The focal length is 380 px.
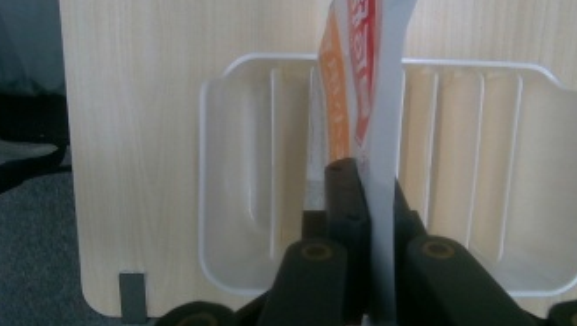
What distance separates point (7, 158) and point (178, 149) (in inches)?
10.86

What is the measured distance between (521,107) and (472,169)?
0.195 ft

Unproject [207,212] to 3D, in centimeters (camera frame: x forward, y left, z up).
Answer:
(23.1, 4.8, -3.0)

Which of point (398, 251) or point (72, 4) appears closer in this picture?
point (398, 251)

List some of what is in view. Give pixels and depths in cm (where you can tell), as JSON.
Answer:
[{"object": "tray", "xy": [239, 156], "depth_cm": 30.7}, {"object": "packet", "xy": [363, 60]}]

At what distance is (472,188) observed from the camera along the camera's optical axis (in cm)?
29.8

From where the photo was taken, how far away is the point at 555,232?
0.814ft

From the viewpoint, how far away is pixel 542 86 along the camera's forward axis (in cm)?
24.7

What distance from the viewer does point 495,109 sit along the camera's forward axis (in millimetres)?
288

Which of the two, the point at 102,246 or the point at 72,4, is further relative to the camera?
the point at 102,246

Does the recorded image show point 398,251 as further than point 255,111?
No

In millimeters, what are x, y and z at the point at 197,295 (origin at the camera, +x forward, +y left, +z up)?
(334, 78, -114)

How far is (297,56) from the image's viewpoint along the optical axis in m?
0.24

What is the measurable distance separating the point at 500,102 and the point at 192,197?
0.26 m

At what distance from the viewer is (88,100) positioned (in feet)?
1.01

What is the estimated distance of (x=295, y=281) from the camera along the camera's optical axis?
65 millimetres

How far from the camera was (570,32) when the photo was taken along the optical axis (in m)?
0.28

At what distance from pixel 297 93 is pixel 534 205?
8.01 inches
